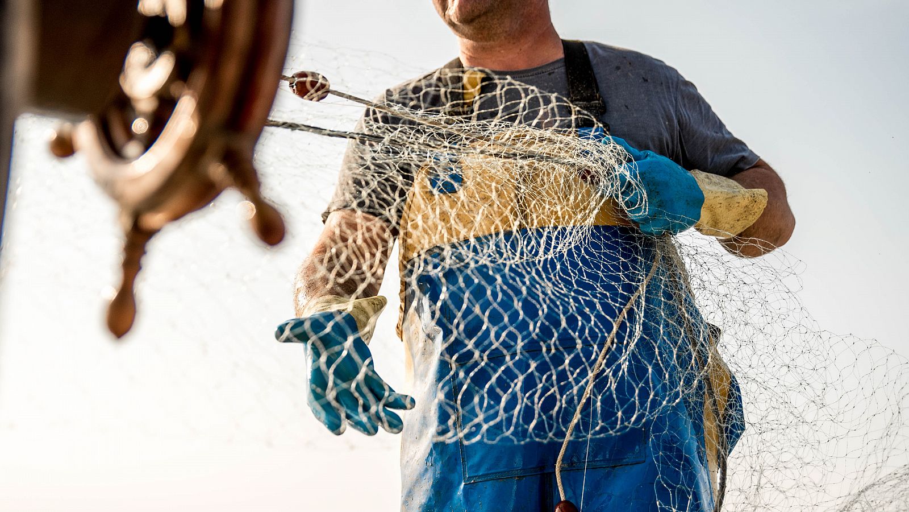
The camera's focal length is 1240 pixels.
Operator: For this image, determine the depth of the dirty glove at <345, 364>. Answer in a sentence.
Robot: The range from the camera to the dirty glove at <345, 364> is 1649 mm.
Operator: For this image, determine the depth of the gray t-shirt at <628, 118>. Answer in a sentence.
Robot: The range from the camera to the gray t-shirt at <628, 118> is 1896 mm.
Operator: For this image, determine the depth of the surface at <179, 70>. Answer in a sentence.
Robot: The range from the camera to the surface at <179, 70> is 977 mm.
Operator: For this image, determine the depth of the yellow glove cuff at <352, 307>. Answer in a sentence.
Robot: The range from the camera to the yellow glove cuff at <352, 307> is 1692 mm.
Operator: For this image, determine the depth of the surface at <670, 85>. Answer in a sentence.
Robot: The range from the camera to the surface at <670, 85> is 1944 mm.
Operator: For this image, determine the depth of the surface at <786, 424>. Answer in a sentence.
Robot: The range from the camera to the surface at <786, 424> is 1766 mm.
